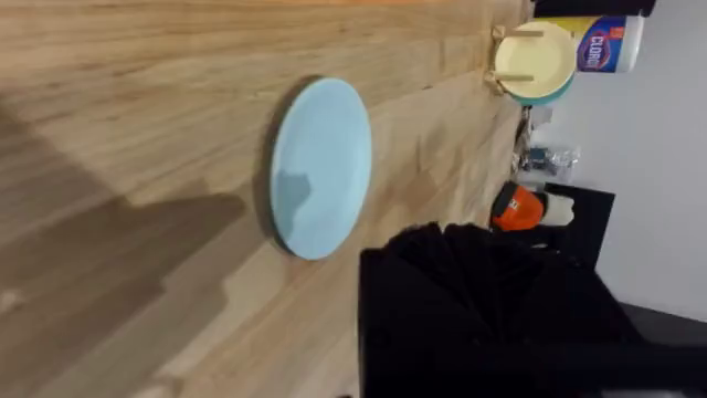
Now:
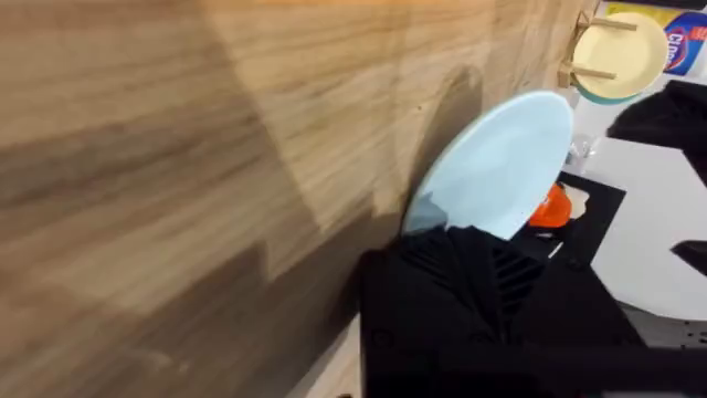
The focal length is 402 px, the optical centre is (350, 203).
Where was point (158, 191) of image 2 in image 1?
out of view
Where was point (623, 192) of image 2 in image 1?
[611, 195]
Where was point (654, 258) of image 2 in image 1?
[657, 256]
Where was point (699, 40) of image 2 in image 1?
[618, 38]
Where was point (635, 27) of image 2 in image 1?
[542, 33]
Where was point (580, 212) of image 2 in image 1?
[568, 218]
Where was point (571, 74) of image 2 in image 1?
[497, 81]
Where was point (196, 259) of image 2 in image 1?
[24, 176]
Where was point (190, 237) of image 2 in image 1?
[15, 158]
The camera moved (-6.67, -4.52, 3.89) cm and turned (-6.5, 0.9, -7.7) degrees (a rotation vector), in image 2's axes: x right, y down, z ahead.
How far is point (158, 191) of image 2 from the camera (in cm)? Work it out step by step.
Same point in image 1: out of view, so can't triangulate
Estimated depth ≈ 6.5 cm
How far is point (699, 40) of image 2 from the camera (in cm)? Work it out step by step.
Same point in image 1: (618, 38)
Lens distortion: small
With the camera's turn undone = (618, 38) rotated by (6.5, -0.9, 7.7) degrees = (645, 24)
Disparity in x = 645 - 699 = -54 px
Pixels from centre = 645 - 350 = 295 px
Depth = (focal length × move right - pixels from centre × move ahead) / disparity = (402 × (-6.67) - 295 × 3.89) / (-54) = (-2681.34 - 1147.55) / (-54) = -3828.89 / (-54) = 70.9 cm
